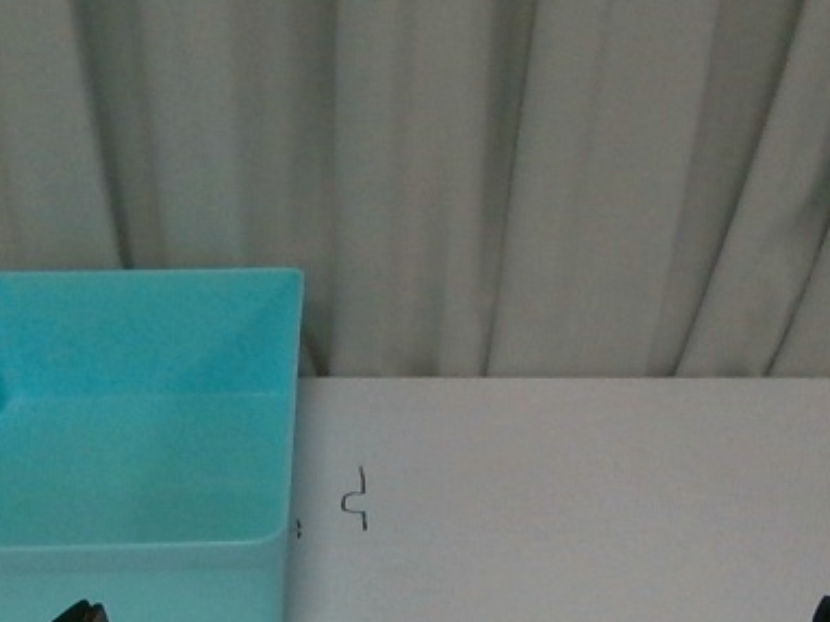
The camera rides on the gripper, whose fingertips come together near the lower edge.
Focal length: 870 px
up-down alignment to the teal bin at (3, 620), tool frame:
Down 0.196 m
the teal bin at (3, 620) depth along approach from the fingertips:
0.210 m
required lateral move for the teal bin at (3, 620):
Left
